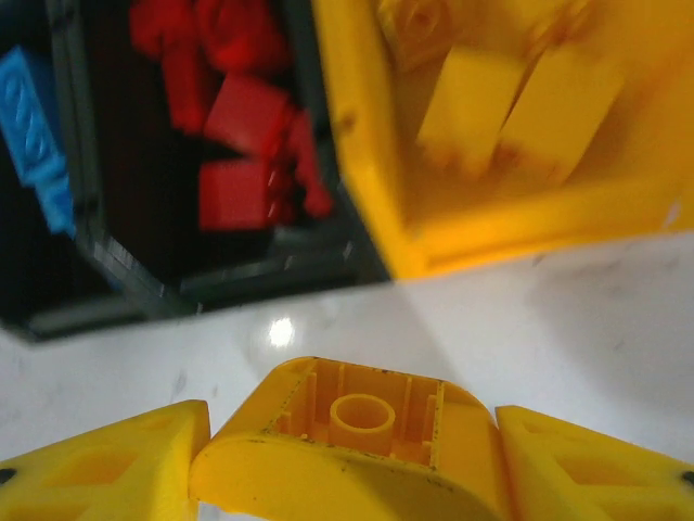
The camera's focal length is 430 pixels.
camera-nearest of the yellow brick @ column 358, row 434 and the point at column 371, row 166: yellow brick @ column 358, row 434
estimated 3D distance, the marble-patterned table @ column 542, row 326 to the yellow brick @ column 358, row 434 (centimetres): 14.7
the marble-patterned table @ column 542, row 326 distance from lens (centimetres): 19.7
